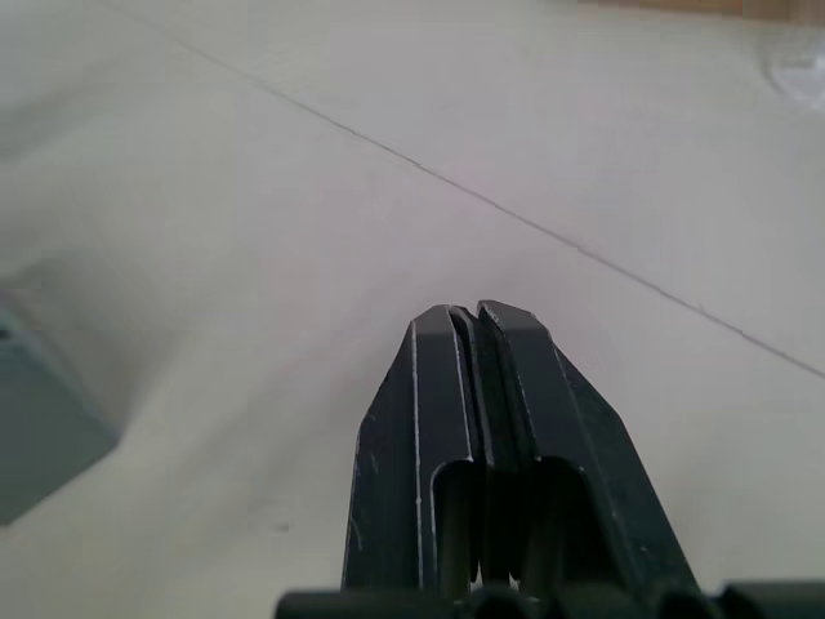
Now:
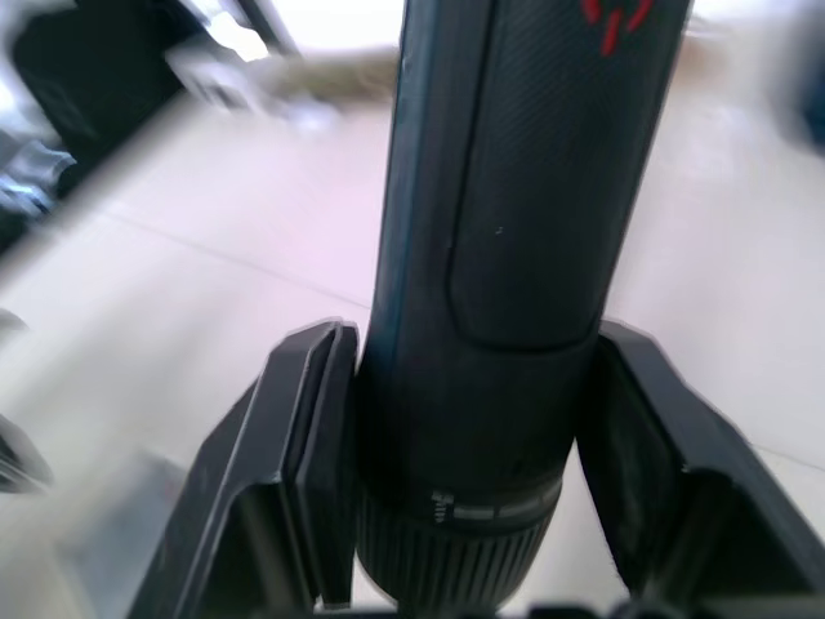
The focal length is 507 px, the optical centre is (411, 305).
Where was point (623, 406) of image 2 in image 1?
on the gripper
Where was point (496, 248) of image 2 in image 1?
moved
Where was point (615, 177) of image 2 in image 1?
on the gripper
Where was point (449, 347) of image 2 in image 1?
moved
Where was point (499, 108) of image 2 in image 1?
moved
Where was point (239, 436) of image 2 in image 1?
on the gripper
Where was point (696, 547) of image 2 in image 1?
on the gripper
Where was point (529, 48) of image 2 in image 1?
moved
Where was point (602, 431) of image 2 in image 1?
on the gripper
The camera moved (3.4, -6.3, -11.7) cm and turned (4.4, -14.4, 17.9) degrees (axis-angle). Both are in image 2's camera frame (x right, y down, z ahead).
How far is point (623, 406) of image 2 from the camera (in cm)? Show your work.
Same point in image 1: it moves with the camera, so can't triangulate
Depth by eye ≈ 7.0 cm
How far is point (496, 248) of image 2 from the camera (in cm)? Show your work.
Same point in image 1: it moved, so can't triangulate
Depth by eye ≈ 6.2 cm
